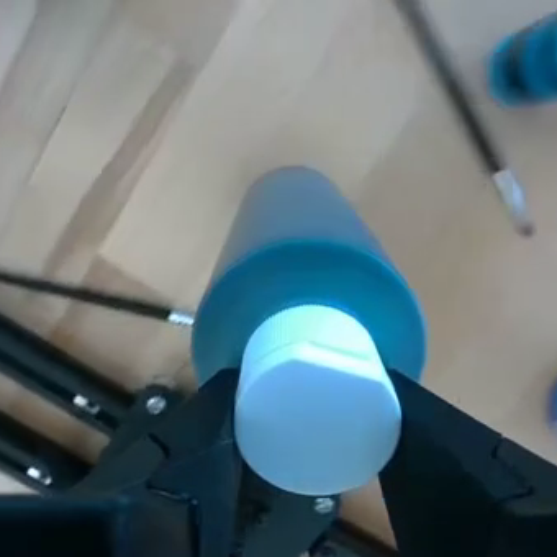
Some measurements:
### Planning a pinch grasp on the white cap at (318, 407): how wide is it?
2.5 centimetres.

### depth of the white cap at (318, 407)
8.2 centimetres.

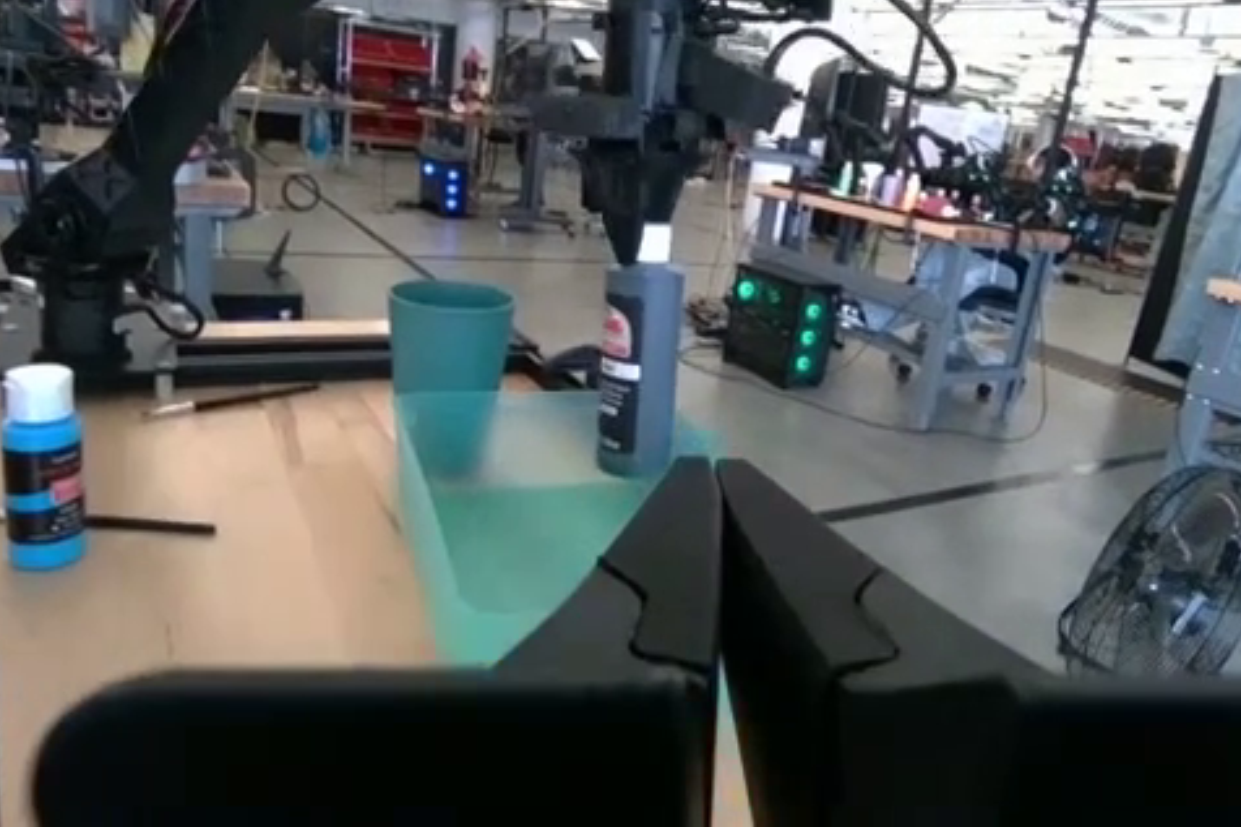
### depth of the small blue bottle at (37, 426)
40.5 centimetres.

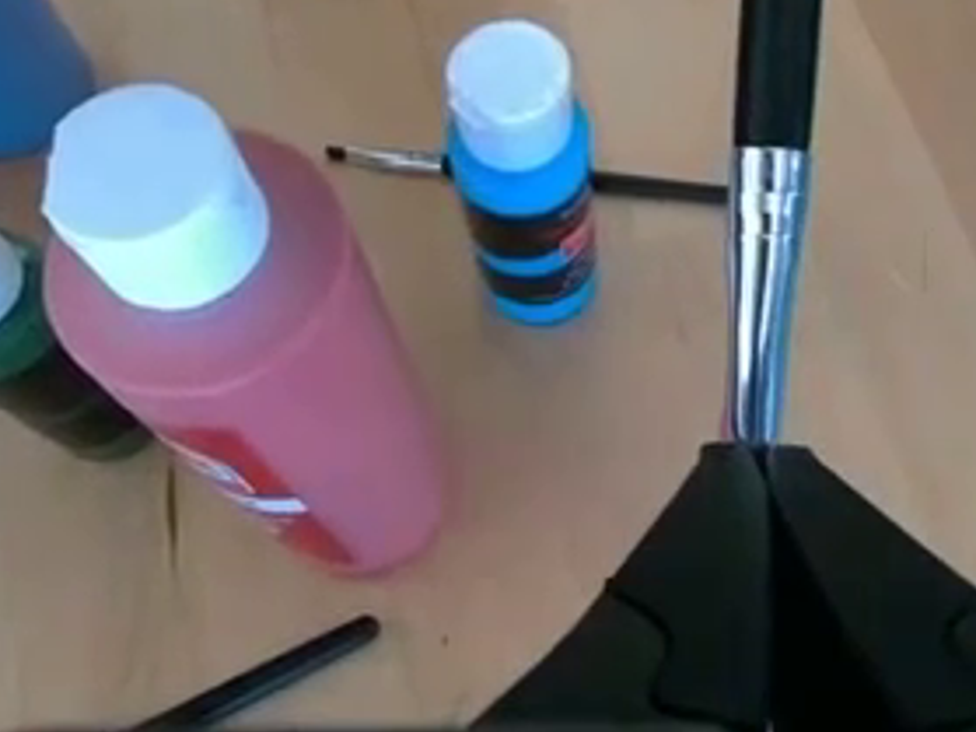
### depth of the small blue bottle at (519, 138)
24.6 centimetres.

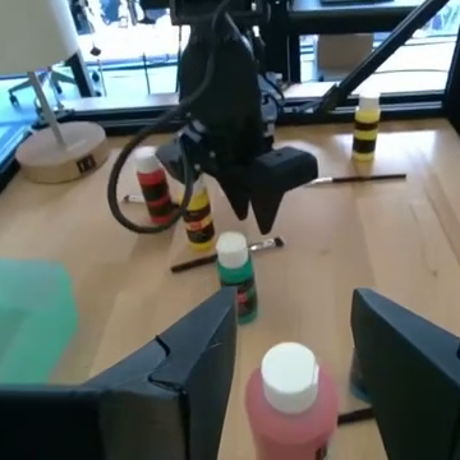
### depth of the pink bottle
19.3 centimetres.

